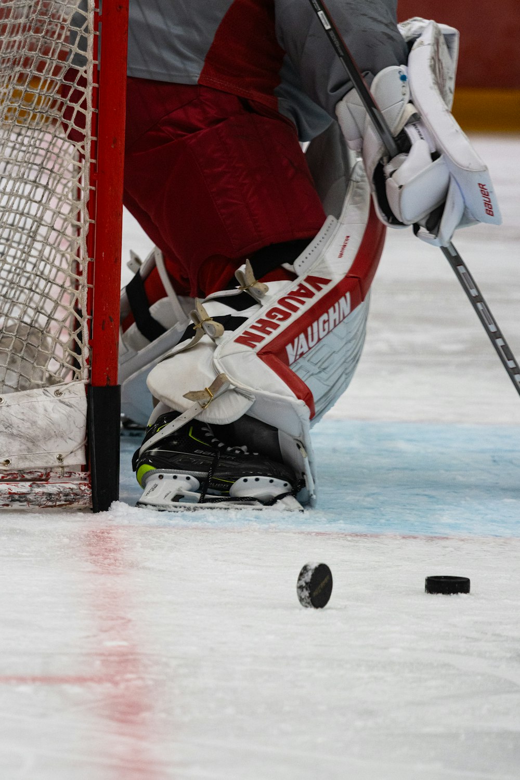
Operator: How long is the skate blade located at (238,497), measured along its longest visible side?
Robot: 0.29m.
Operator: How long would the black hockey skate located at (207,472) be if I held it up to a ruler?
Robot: 0.30m.
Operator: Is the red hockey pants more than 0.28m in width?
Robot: Yes.
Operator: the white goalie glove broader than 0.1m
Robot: Yes.
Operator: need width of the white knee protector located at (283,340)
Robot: 0.30m.
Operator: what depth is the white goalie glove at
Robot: 2.93m.
